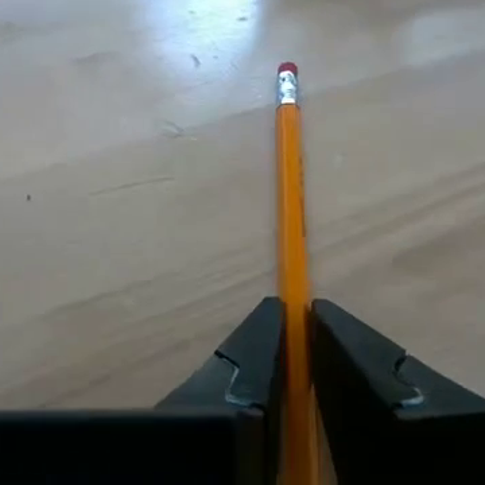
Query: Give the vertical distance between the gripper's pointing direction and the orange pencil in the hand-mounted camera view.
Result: 1.5 cm down
